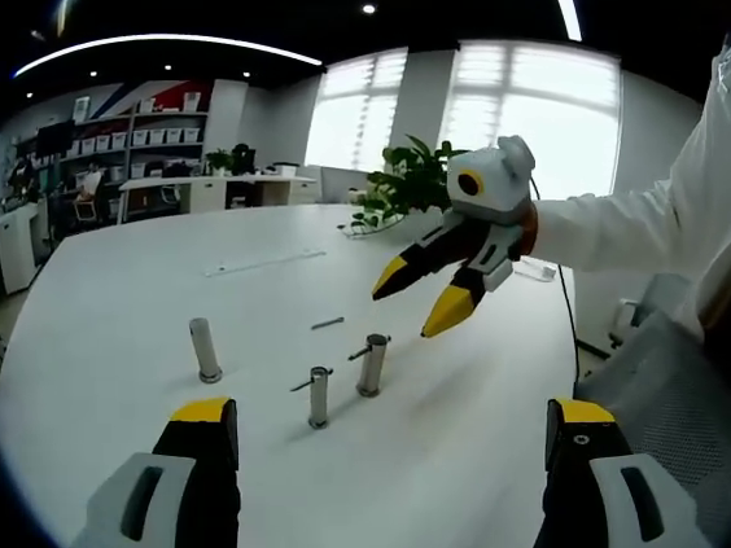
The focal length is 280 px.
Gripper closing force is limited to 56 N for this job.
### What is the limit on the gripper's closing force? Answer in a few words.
56 N

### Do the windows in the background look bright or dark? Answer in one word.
Bright

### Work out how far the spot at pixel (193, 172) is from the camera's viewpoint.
roughly 299.4 cm

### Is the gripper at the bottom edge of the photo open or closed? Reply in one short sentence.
The gripper is open.

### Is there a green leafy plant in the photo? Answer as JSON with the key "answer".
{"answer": "yes"}

